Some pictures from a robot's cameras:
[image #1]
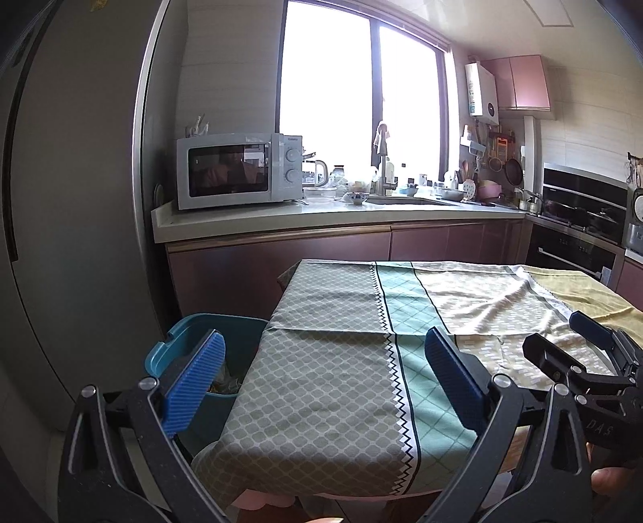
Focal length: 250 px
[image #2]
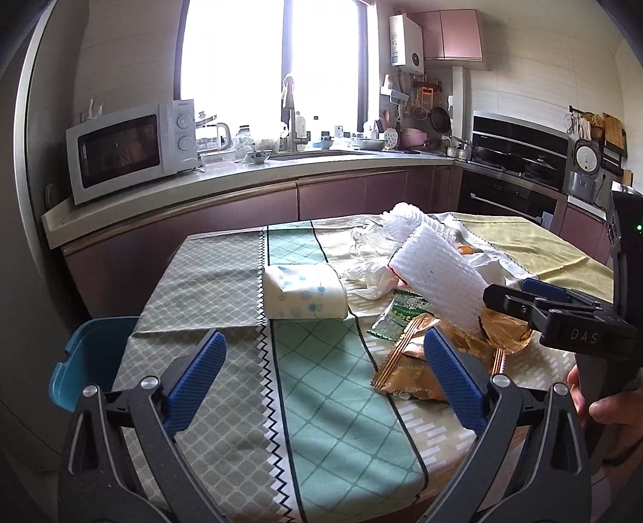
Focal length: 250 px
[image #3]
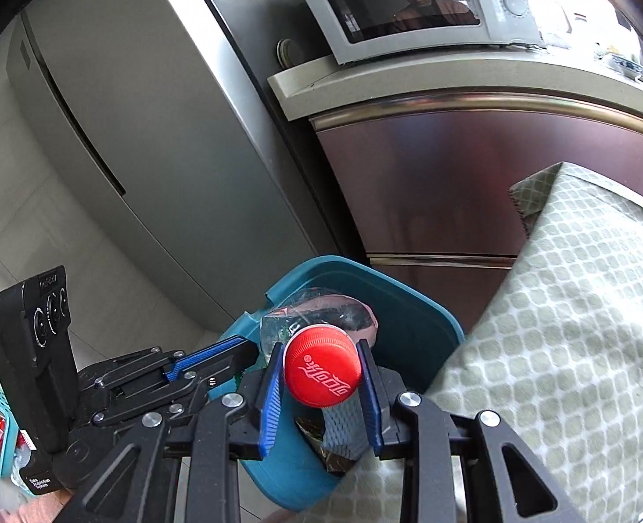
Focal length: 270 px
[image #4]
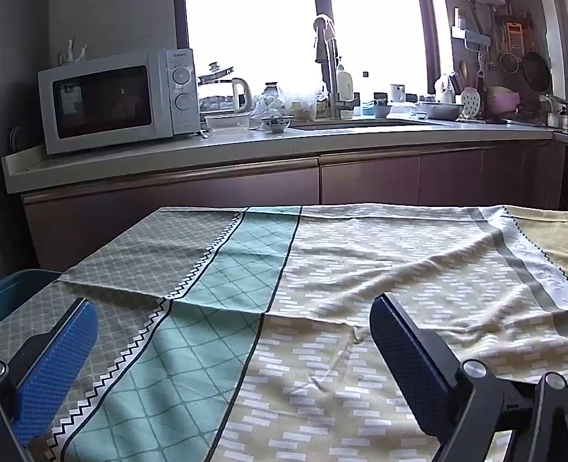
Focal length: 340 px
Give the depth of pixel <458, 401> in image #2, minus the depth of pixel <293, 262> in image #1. -65.2 centimeters
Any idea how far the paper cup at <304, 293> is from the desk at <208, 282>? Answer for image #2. 15.6 centimeters
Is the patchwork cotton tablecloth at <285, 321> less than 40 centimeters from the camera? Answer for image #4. Yes
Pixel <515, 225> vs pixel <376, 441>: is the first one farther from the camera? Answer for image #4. Yes
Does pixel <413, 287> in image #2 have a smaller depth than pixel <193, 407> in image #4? No
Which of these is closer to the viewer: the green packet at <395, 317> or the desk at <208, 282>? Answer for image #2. The green packet
